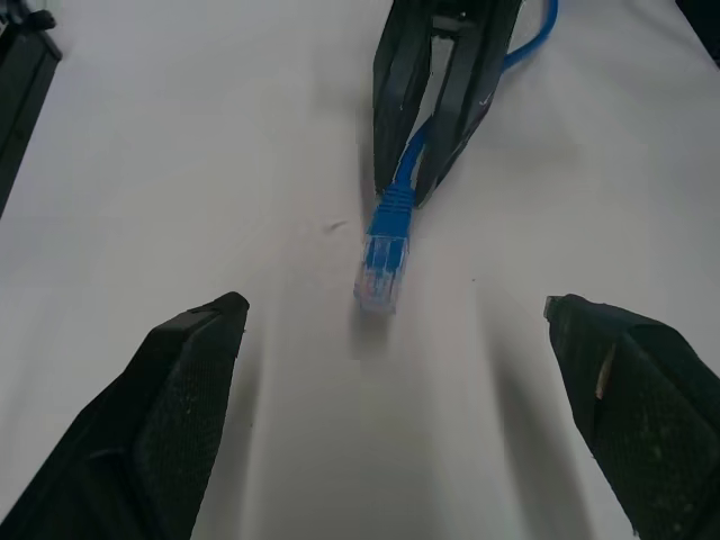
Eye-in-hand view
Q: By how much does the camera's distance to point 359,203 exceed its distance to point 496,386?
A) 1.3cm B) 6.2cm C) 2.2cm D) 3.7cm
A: D)
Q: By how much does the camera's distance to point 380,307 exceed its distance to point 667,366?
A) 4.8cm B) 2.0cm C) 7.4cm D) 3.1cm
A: C)
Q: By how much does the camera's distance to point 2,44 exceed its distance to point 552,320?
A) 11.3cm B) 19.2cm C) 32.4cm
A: A)
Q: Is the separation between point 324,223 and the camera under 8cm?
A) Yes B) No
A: B)
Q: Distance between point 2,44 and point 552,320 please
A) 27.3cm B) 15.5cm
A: A)
